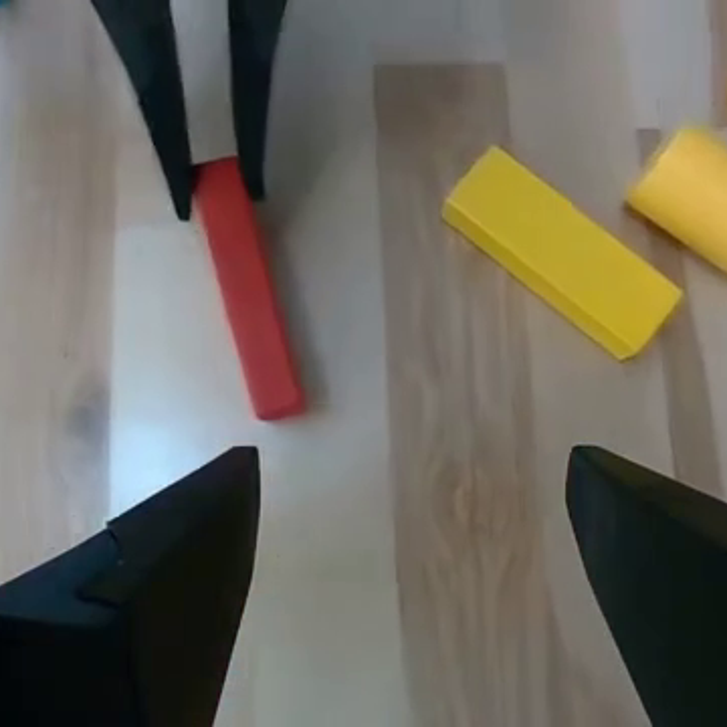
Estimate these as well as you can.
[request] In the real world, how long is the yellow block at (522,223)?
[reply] 7.4 cm
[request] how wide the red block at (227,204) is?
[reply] 1.4 cm
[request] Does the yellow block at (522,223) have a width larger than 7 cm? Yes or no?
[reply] no
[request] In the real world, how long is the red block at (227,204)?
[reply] 7.5 cm
